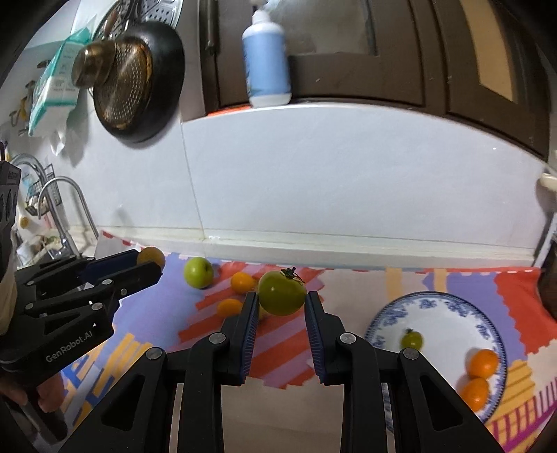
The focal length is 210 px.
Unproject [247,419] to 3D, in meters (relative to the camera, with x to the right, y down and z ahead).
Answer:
(-0.033, 0.173, 0.151)

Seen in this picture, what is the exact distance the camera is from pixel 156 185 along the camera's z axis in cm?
32.8

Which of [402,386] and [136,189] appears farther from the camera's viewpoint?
[136,189]

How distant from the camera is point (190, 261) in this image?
0.302m

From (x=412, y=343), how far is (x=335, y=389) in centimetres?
9.6

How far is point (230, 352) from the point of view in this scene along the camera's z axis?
0.235ft

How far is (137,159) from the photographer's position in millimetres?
305

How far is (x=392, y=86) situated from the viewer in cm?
22.6

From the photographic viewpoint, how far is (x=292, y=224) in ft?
1.037

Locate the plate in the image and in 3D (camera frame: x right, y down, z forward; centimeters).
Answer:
[449, 307], at (23.5, 9.4, 22.1)

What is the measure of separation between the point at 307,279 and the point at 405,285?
15.1 cm

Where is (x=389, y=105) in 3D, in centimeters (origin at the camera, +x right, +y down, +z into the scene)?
(15.8, -19.7, 24.1)

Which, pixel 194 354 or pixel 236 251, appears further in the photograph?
pixel 236 251

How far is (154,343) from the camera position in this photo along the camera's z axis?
225mm

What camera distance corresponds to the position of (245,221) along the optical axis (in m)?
0.331

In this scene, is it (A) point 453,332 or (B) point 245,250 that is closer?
(A) point 453,332

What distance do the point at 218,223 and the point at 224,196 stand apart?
2.13 inches

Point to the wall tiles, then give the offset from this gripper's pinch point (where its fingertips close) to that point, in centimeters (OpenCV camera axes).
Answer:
(348,181), offset (8.6, -11.1, 13.3)

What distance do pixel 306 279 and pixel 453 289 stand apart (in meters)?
0.240

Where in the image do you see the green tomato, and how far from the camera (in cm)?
[281, 293], 11.2 cm

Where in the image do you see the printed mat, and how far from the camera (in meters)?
(400, 289), 0.274 meters
